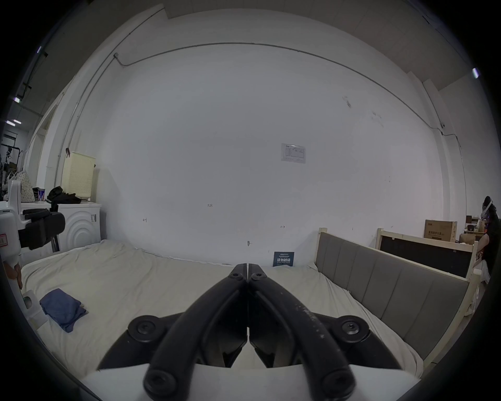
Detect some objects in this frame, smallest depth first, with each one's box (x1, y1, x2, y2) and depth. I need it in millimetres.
- dark blue sign: [273, 252, 294, 267]; 1185 mm
- white paper notice: [281, 143, 305, 163]; 1219 mm

